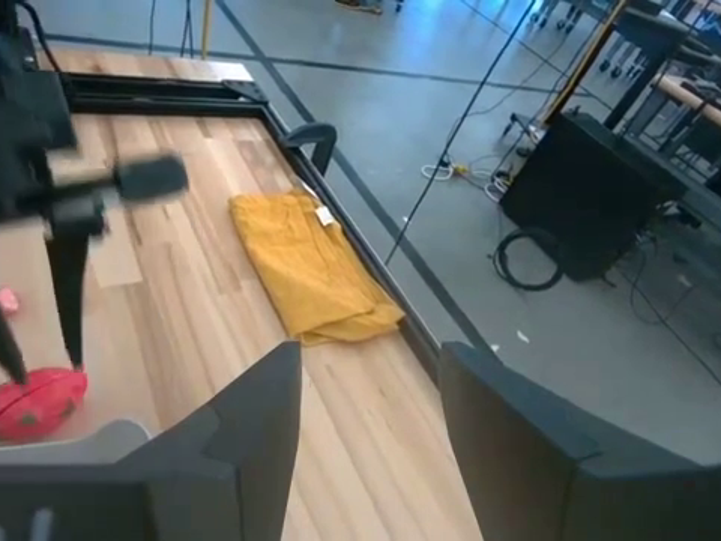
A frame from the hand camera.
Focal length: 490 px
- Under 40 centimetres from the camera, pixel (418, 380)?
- no
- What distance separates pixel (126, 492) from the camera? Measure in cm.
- 3.3 centimetres
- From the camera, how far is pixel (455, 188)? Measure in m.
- 2.653 metres
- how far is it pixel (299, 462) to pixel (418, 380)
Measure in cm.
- 16.4 centimetres
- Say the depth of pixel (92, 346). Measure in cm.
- 41.1 centimetres
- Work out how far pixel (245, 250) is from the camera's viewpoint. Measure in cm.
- 55.9 centimetres
